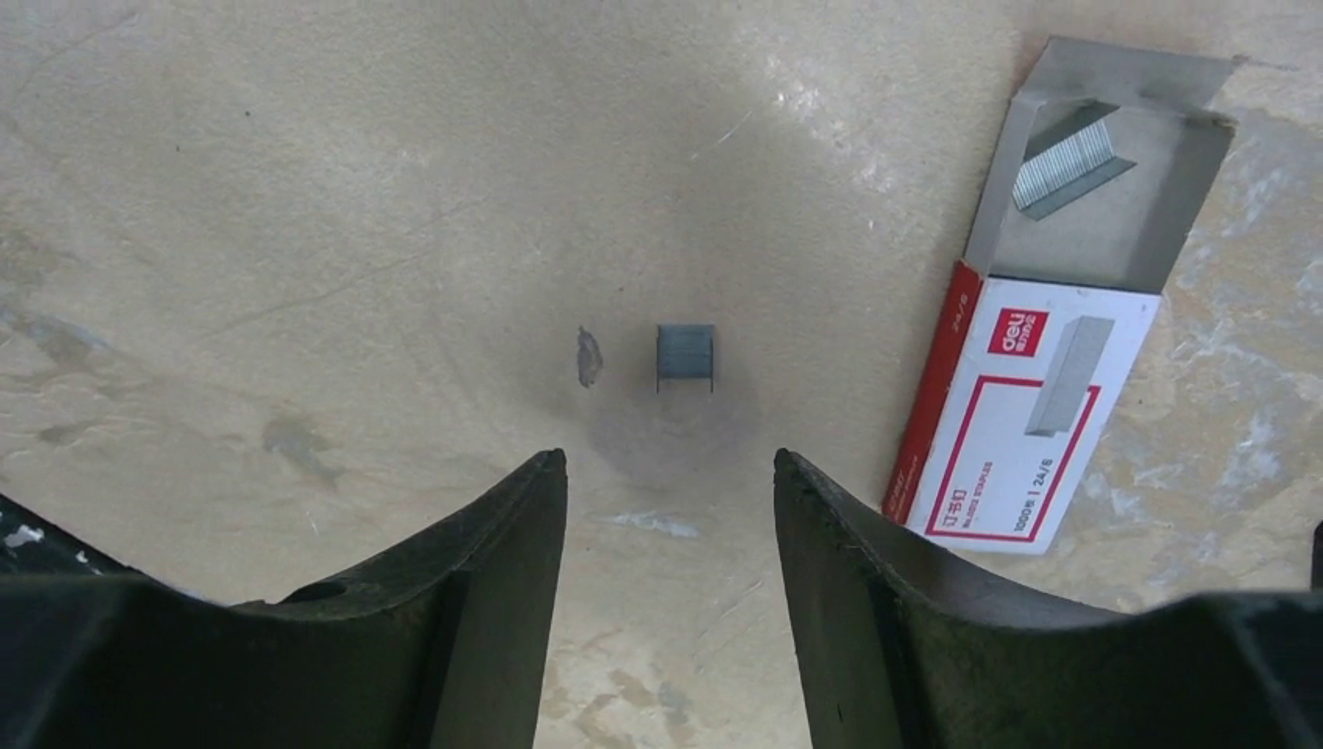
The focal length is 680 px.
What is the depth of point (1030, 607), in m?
0.067
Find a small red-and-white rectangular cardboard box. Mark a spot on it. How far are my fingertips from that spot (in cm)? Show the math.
Where the fingertips would meet: pixel (665, 504), depth ≈ 14.8 cm
Small red-and-white rectangular cardboard box: pixel (1063, 269), depth ≈ 14.4 cm
Forward = object depth - fingertip depth = 14.4 - 14.8 = -0.4 cm
Right of the fingertips ≈ 8.5 cm
Down from the fingertips ≈ -5.1 cm
Distance = sqrt(forward^2 + right^2 + down^2) = sqrt((-0.4)^2 + 8.5^2 + (-5.1)^2) = 9.9 cm
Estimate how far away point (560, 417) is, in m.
0.164
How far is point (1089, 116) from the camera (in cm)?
12.3
